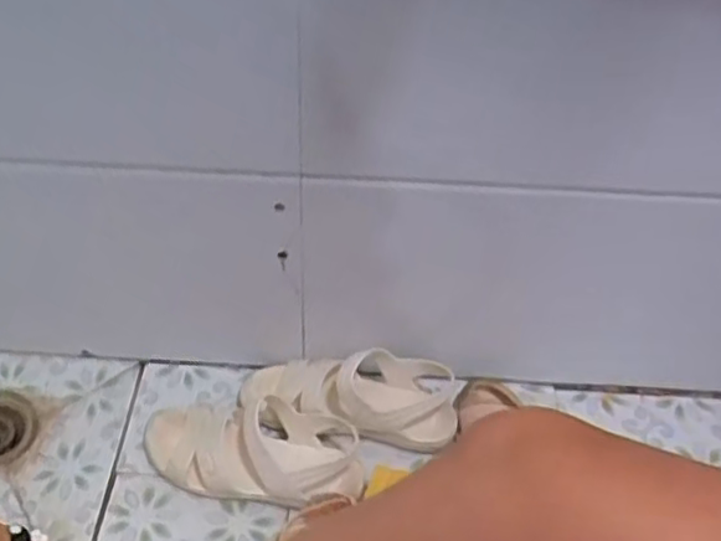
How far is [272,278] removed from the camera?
848 millimetres

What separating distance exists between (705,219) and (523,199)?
0.18 m

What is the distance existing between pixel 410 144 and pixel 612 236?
0.24m

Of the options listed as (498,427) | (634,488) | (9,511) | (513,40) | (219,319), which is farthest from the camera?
(219,319)

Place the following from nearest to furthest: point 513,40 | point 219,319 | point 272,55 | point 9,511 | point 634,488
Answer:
point 634,488 < point 513,40 < point 272,55 < point 9,511 < point 219,319

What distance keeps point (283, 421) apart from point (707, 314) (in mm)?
483

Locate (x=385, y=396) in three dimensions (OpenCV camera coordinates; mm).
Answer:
(30, 152, 925)

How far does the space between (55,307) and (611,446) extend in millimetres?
723

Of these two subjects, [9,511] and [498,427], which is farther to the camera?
[9,511]

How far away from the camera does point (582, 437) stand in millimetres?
436

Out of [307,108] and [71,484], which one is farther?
[71,484]

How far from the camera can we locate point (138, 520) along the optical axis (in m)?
0.80

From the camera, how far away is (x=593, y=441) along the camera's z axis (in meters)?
0.43

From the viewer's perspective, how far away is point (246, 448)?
826mm

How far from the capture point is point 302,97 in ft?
2.31

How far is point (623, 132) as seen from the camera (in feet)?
2.29

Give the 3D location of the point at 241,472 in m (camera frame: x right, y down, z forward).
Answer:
(-0.128, 0.217, 0.818)

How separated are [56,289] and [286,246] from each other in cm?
31.5

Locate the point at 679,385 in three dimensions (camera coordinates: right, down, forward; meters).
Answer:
(0.387, 0.139, 0.948)

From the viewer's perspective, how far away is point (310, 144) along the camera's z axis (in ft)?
2.35

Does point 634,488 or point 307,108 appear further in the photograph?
point 307,108

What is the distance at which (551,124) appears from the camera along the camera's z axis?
2.293ft

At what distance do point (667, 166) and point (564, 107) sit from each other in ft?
0.44
